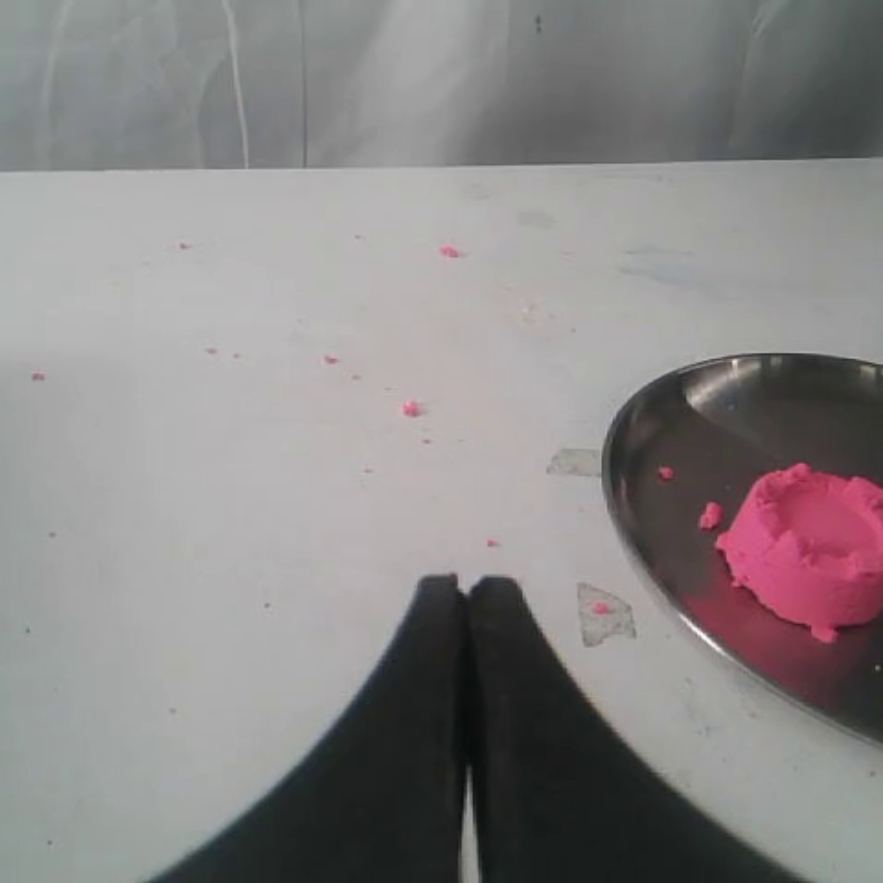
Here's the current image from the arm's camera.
Someone who gets it wrong says the pink dough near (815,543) is on which side of the gripper in the camera view, right or left?
A. left
B. right
-> A
From the wrist camera's view, if the gripper slides right, is it moving toward or away from the pink dough?
A. toward
B. away from
-> A
